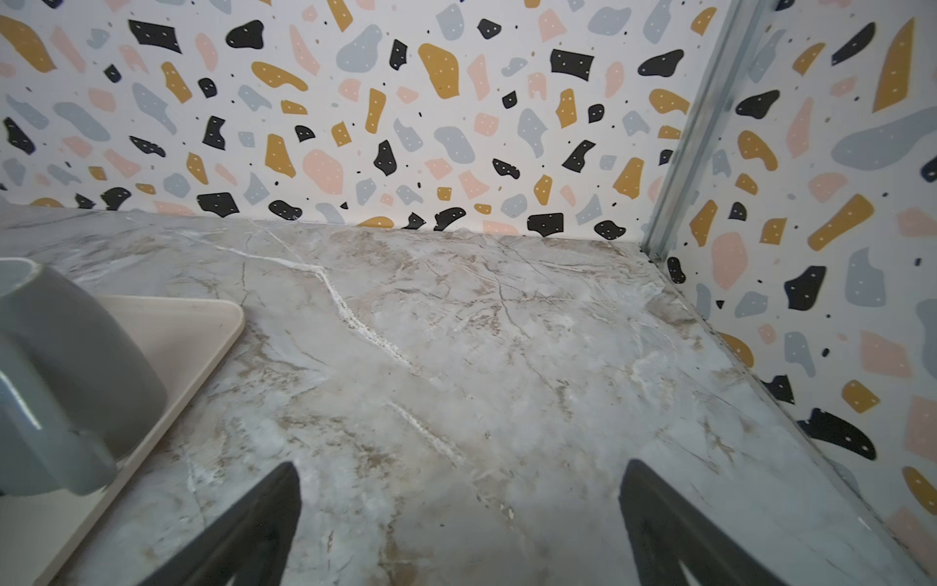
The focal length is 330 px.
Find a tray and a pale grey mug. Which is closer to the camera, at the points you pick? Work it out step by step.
Tray: at (183, 332), depth ~ 28.1 cm
Pale grey mug: at (83, 391), depth ~ 17.6 cm
Compare the depths: 17.6 < 28.1
Answer: pale grey mug
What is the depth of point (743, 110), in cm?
37.4
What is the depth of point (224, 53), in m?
0.400
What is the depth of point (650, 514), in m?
0.082
